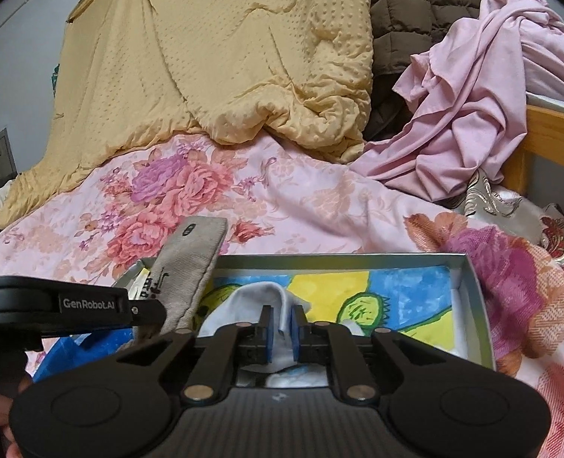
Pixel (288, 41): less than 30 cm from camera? Nope.
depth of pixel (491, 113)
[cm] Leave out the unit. 22
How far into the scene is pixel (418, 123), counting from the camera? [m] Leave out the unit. 0.30
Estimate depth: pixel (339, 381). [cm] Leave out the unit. 6
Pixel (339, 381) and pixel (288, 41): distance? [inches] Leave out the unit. 30
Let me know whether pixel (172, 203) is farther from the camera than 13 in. Yep.
